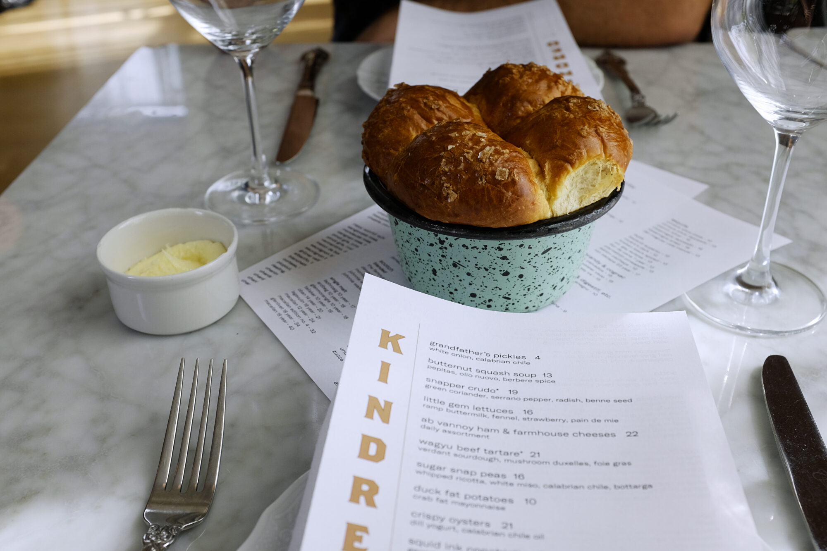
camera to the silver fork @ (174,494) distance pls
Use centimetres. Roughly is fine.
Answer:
Approx. 39 centimetres
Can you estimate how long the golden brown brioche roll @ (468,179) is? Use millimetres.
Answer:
Approx. 71 millimetres
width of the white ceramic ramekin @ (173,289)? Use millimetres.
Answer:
Approx. 70 millimetres
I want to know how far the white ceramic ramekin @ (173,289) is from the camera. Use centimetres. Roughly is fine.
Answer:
Approx. 46 centimetres
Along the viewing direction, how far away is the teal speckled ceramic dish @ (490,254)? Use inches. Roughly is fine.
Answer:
Approx. 18 inches
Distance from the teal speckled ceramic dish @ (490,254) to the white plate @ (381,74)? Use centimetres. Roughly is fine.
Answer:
Approx. 33 centimetres
